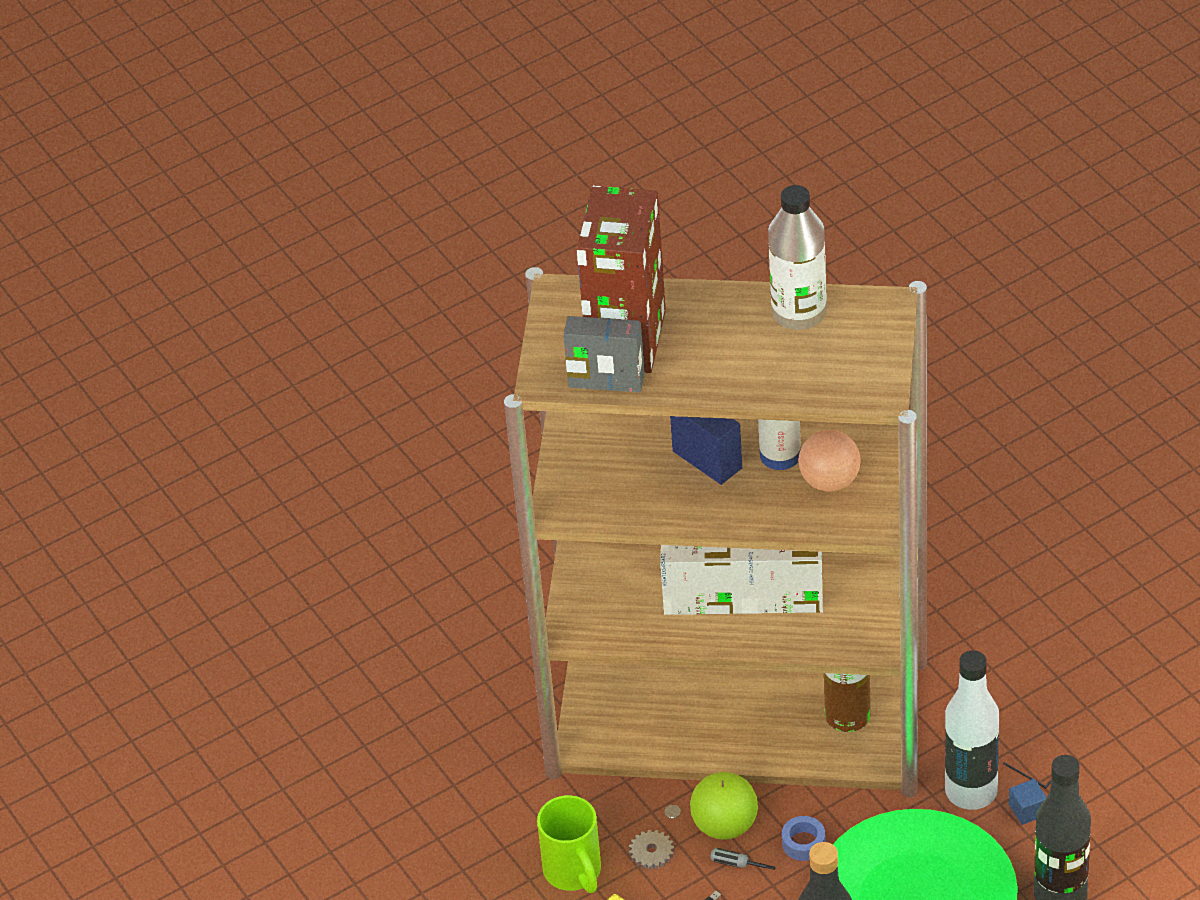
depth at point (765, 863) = 4.70 meters.
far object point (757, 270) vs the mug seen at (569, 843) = Point (757, 270).
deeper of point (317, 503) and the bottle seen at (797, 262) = Point (317, 503).
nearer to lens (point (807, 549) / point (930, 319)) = Point (807, 549).
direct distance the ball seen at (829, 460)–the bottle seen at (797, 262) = 0.26 meters.
